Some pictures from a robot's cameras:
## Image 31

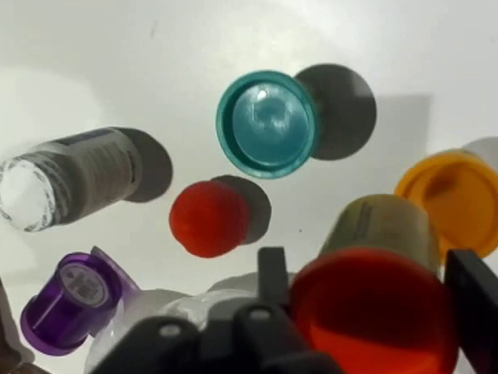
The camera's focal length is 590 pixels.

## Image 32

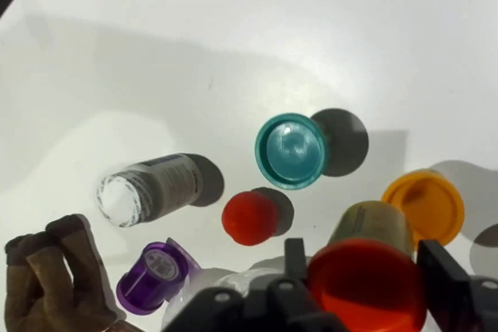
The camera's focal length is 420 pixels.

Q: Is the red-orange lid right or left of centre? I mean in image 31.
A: Right.
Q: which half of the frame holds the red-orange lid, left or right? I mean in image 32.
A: Right.
